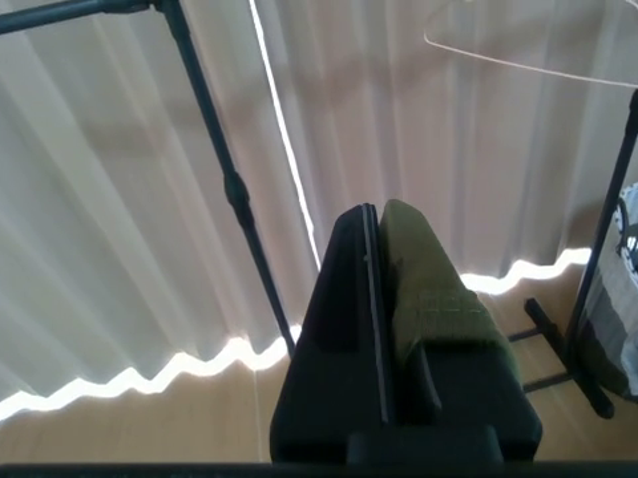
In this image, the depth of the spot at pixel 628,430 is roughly 101.9cm.
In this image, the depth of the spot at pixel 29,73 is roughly 80.2cm.
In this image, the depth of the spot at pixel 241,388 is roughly 132.4cm.
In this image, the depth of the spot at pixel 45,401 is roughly 141.8cm.
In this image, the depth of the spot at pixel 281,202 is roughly 105.0cm.
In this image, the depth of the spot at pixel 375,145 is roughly 98.9cm.
